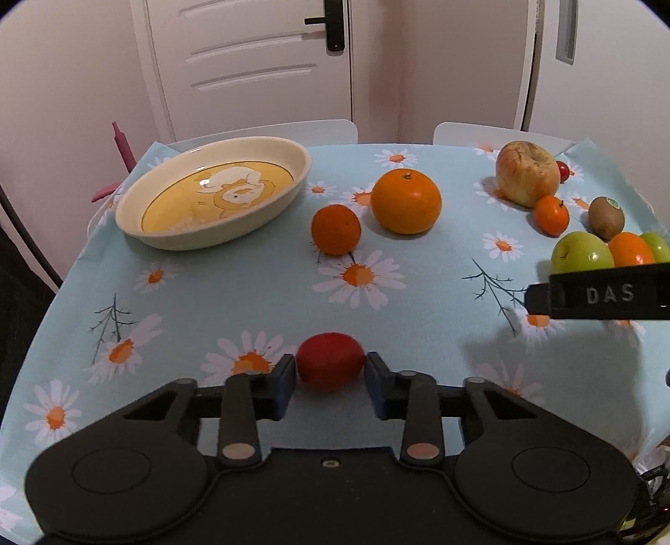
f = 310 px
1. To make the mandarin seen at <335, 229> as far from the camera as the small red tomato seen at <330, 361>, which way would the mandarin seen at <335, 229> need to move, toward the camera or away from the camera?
toward the camera
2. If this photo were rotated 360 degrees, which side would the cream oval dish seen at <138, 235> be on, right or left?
left
